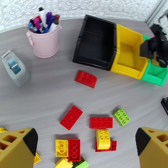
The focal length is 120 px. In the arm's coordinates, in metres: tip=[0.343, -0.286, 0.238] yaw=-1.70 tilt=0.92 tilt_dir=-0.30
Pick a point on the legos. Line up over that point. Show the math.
Legos: pixel (101, 122)
Going straight down, the gripper lands at: (65, 132)
Offset right in the image: about 0.097 m
Offset up in the image: about 0.029 m
Image right, in the arm's axes = (cos(yaw), sin(yaw)) = (cos(-1.70), sin(-1.70)) = (-0.129, -0.992)
Image up, in the arm's axes = (-sin(yaw), cos(yaw)) = (0.992, -0.129)
Move = offset right * image right + offset up * image up = 0.097 * (-0.129, -0.992) + 0.029 * (0.992, -0.129) = (0.016, -0.100) m
Goal = tip + move = (0.343, -0.286) + (0.016, -0.100) = (0.359, -0.386) m
Length of the move = sqrt(0.016^2 + (-0.100)^2) = 0.101 m
Lined up before moving (within 0.02 m)? 0.101 >= 0.02, so no
